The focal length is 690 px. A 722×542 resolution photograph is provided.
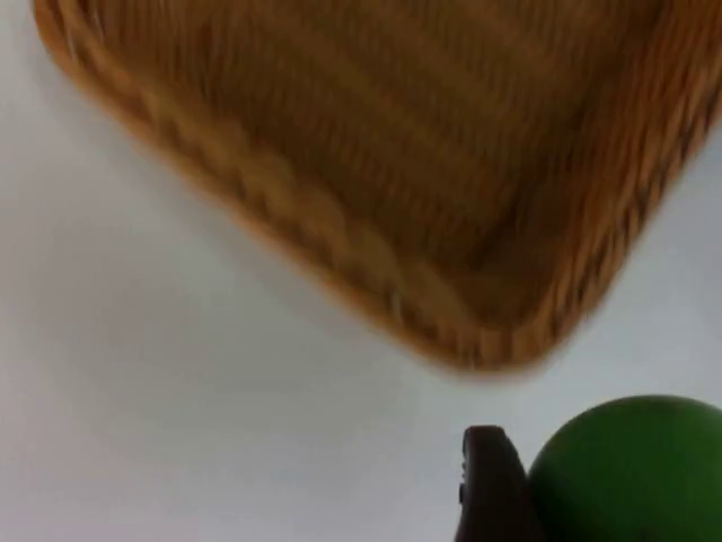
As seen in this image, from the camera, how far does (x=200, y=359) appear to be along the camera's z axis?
262mm

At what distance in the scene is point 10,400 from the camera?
0.846 feet

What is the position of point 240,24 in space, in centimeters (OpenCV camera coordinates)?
(-4.6, -9.5, 25.5)

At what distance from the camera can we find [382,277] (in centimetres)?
20.1

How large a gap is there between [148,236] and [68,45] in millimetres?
79

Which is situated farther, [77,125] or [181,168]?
[77,125]

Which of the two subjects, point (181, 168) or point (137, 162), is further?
point (137, 162)

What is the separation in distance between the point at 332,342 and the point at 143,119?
10.6cm

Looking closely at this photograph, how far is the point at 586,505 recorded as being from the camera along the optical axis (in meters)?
0.094

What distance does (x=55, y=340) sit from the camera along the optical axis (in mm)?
260

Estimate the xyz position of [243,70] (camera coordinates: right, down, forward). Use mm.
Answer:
(-45, -78, 255)

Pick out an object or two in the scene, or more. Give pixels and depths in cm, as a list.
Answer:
- green ball [631, 468]: 9.4 cm

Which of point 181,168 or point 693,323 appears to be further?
point 693,323

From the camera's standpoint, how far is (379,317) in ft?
0.658

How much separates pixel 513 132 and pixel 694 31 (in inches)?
2.58

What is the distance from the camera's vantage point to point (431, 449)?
10.34 inches

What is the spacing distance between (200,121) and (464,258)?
0.105 meters

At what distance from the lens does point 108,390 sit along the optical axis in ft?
0.852
